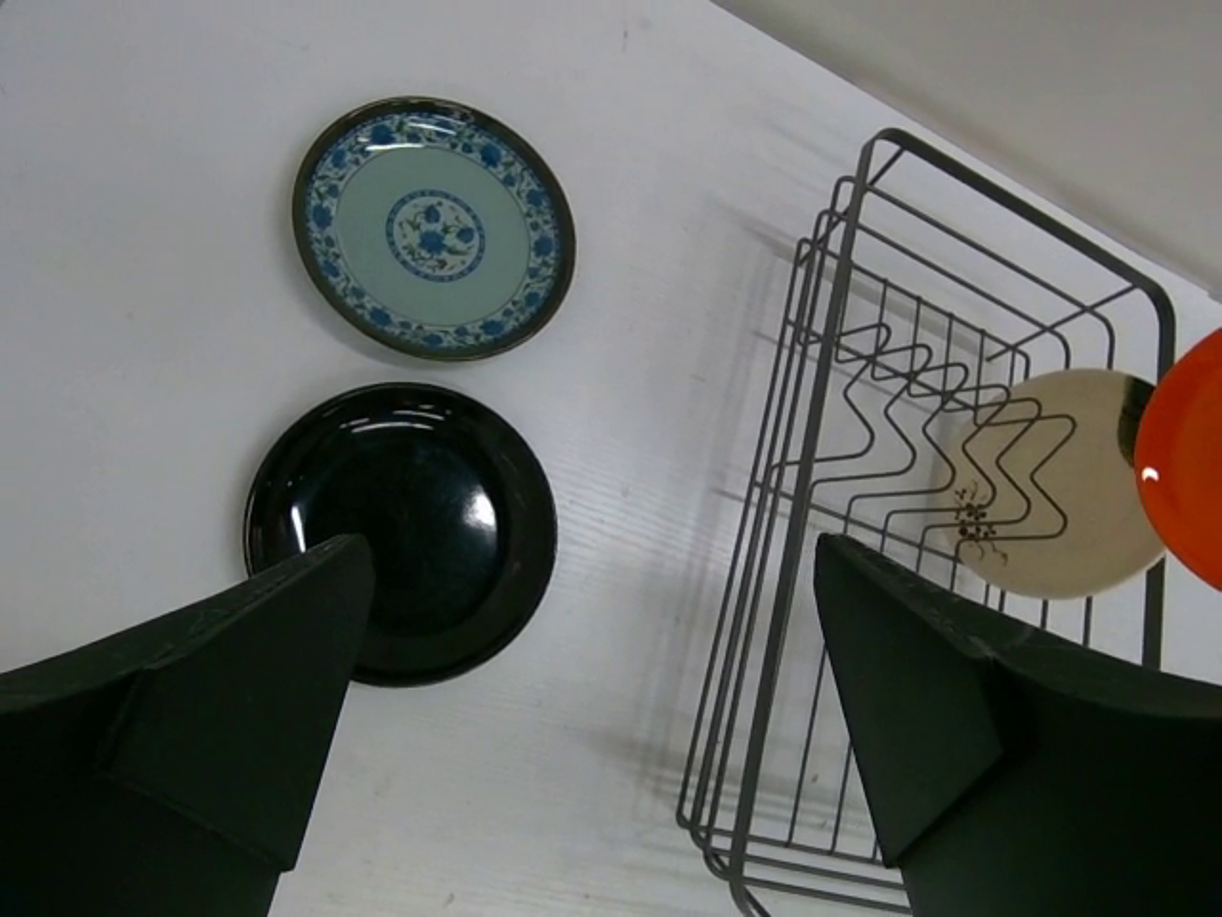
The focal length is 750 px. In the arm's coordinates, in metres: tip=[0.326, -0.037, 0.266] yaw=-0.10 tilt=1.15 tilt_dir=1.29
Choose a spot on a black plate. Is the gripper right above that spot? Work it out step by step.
Black plate: at (409, 467)
Spot straight below the gripper: (419, 606)
Gap right in the image ~ -0.008 m
Gap up in the image ~ 0.071 m
Image right, in the arm's axes = (cos(yaw), sin(yaw)) = (cos(-0.10), sin(-0.10)) = (0.995, -0.100)
Image up, in the arm's axes = (-sin(yaw), cos(yaw)) = (0.100, 0.995)
Move = gap right * image right + gap up * image up = -0.008 * (0.995, -0.100) + 0.071 * (0.100, 0.995) = (-0.001, 0.071) m
Target = tip + move = (0.326, -0.037) + (-0.001, 0.071) = (0.325, 0.034) m
Length of the move = sqrt((-0.001)**2 + 0.071**2) = 0.071 m
Lined up (within 0.02 m)? 0.071 >= 0.02, so no
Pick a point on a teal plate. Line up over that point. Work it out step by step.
Teal plate: at (434, 234)
Spot straight below the gripper: (419, 606)
Gap right in the image ~ -0.003 m
Gap up in the image ~ 0.201 m
Image right, in the arm's axes = (cos(yaw), sin(yaw)) = (cos(-0.10), sin(-0.10)) = (0.995, -0.100)
Image up, in the arm's axes = (-sin(yaw), cos(yaw)) = (0.100, 0.995)
Move = gap right * image right + gap up * image up = -0.003 * (0.995, -0.100) + 0.201 * (0.100, 0.995) = (0.017, 0.200) m
Target = tip + move = (0.326, -0.037) + (0.017, 0.200) = (0.343, 0.163) m
Length of the move = sqrt(0.017**2 + 0.200**2) = 0.201 m
Lined up to begin with (within 0.02 m)? 0.201 >= 0.02, so no
